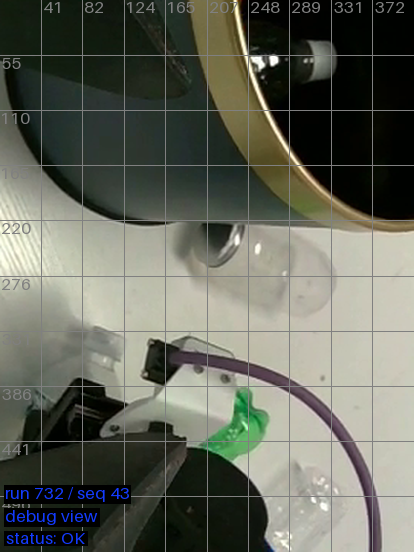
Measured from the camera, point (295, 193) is 0.276 m away.
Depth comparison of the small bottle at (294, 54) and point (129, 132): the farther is the small bottle at (294, 54).
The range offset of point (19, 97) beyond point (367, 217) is 0.150 m.
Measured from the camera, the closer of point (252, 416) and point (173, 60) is point (173, 60).
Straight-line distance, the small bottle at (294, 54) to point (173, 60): 0.342 m.
